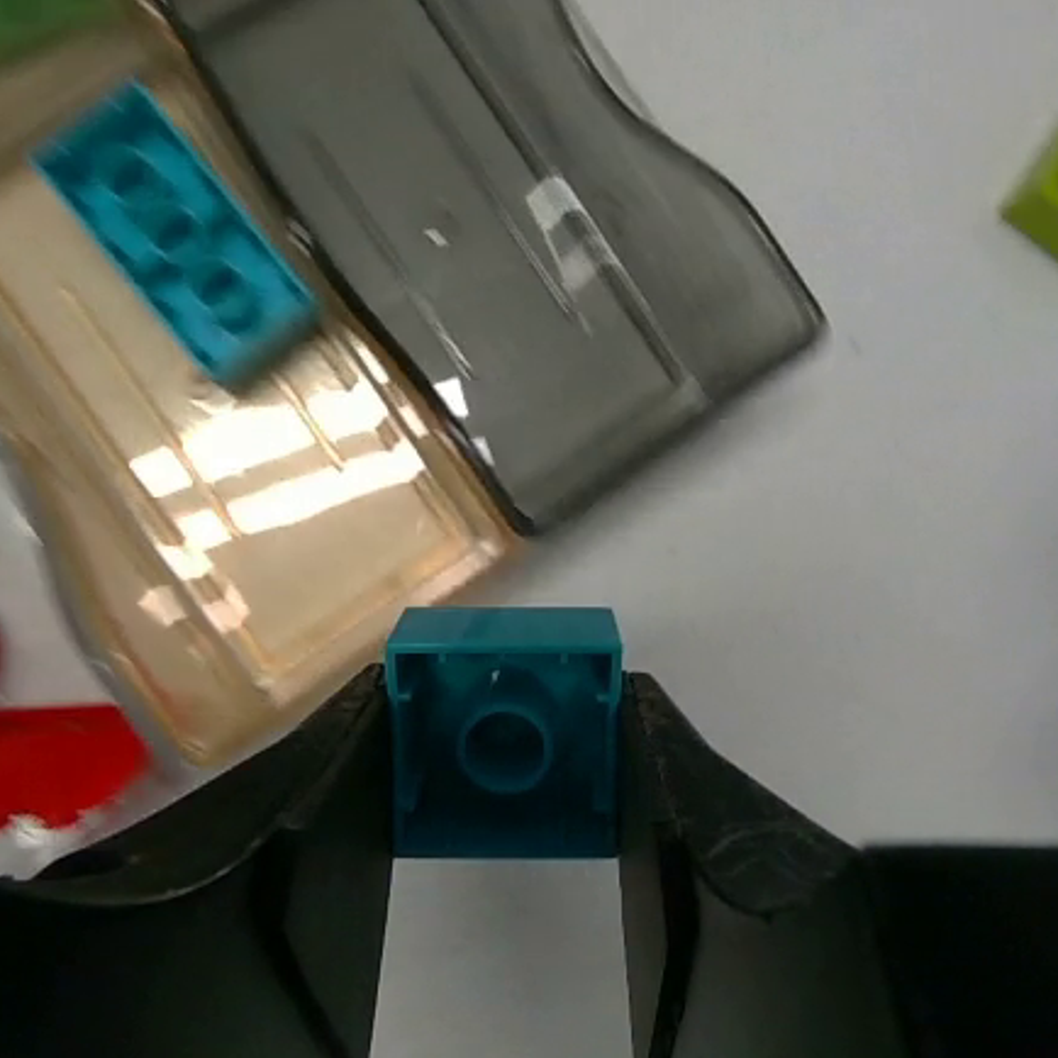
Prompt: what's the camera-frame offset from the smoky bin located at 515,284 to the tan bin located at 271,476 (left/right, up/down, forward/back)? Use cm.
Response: 6.3 left, 5.1 down and 0.4 back

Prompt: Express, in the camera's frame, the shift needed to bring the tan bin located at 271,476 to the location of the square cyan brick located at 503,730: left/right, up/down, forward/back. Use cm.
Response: 6.5 right, 4.8 down and 11.6 back

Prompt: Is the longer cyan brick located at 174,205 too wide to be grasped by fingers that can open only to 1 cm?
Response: Yes

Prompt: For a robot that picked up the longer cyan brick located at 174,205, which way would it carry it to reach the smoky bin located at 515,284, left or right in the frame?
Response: right

